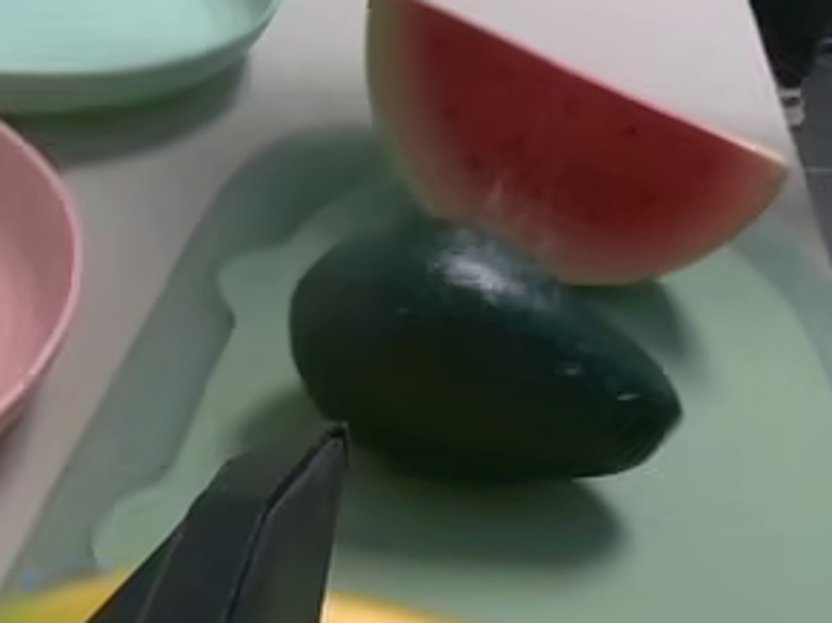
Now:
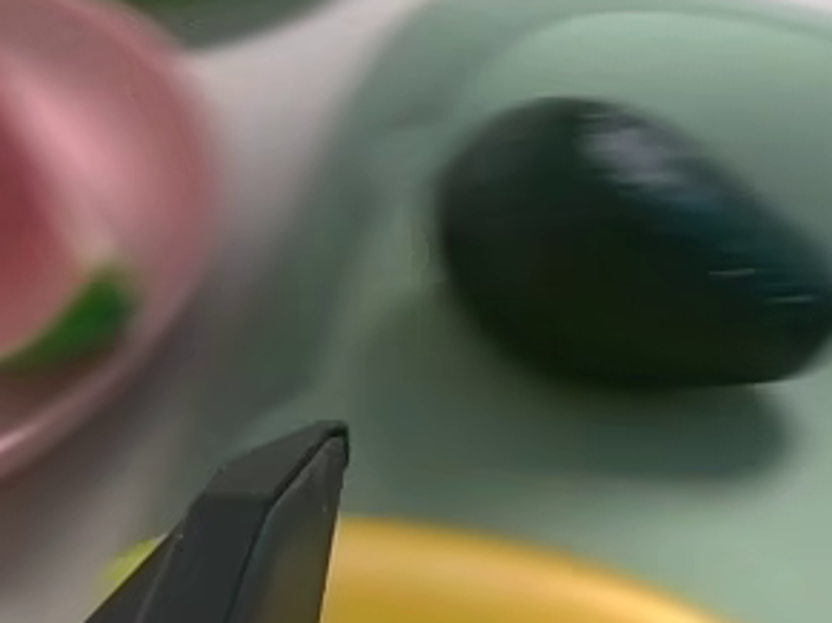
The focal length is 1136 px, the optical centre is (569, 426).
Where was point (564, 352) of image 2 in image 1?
[420, 444]
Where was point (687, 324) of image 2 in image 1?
[537, 415]
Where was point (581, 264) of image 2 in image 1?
[442, 358]
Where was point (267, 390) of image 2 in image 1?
[125, 478]
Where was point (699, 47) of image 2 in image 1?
hidden
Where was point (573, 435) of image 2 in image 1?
[425, 524]
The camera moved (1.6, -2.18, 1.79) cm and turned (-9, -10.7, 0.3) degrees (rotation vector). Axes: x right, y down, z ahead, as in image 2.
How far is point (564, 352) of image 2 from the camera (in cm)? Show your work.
Same point in image 1: (420, 444)
Lens distortion: small
With the camera's turn undone = (420, 444) rotated by (9, 10.7, -0.3) degrees = (633, 265)
Parallax in y = 265 - 352 = -87 px
Pixels from centre = 265 - 426 = -161 px
Depth = (focal length · move down - pixels from centre · move ahead) / parallax = (1136 · (-2.18) - (-161) · 1.79) / (-87) = (-2476.48 - (-288.19)) / (-87) = -2188.29 / (-87) = 25.2 cm
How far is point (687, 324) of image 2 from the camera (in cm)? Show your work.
Same point in image 1: (537, 415)
Lens distortion: small
With the camera's turn undone = (537, 415) rotated by (9, 10.7, -0.3) degrees = (752, 233)
Parallax in y = 233 - 324 = -91 px
Pixels from centre = 233 - 426 = -193 px
Depth = (focal length · move down - pixels from centre · move ahead) / parallax = (1136 · (-2.18) - (-193) · 1.79) / (-91) = (-2476.48 - (-345.47)) / (-91) = -2131.01 / (-91) = 23.4 cm
